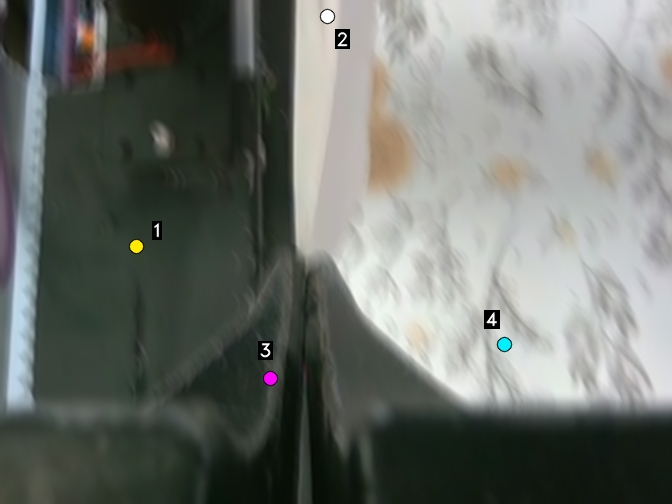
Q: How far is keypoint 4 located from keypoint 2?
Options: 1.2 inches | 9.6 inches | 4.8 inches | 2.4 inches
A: 9.6 inches
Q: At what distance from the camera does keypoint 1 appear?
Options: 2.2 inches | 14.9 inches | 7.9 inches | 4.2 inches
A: 14.9 inches
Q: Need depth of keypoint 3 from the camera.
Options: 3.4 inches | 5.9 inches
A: 3.4 inches
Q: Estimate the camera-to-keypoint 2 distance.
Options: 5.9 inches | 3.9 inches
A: 5.9 inches
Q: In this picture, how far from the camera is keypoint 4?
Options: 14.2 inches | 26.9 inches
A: 14.2 inches
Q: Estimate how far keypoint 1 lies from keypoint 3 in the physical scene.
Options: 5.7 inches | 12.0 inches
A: 12.0 inches
